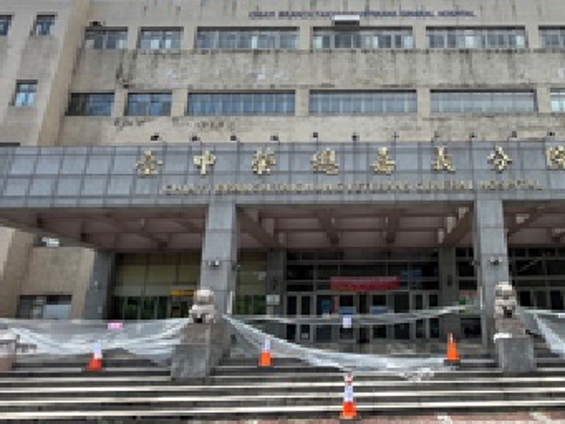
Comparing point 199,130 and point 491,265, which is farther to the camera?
point 199,130

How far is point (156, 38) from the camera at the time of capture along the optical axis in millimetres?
30944

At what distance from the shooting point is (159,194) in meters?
17.6

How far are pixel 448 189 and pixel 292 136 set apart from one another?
12459 millimetres

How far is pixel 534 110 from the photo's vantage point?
25.4 metres

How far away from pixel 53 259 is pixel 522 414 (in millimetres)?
23687

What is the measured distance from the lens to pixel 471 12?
2796cm

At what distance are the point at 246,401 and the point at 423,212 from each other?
370 inches

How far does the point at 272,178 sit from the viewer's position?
1709cm

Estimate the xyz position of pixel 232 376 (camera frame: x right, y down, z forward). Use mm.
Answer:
(-1158, 4210, 13782)

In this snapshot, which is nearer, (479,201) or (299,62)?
(479,201)

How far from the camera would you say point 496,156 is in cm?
1576

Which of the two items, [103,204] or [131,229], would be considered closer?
[103,204]

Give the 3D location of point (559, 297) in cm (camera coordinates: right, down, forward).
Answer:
(1321, 413, 2237)

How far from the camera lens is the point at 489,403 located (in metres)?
11.1

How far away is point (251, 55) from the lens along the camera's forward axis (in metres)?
29.0

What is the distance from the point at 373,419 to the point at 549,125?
808 inches

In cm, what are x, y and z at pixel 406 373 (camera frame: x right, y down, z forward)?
(325, 416, 1292)

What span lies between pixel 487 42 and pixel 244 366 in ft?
76.0

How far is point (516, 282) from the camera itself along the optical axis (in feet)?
75.0

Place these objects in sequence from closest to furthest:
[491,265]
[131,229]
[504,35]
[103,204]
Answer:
[491,265], [103,204], [131,229], [504,35]

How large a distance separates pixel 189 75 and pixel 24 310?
1429cm

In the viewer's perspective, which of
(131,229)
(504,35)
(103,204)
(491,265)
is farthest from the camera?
(504,35)
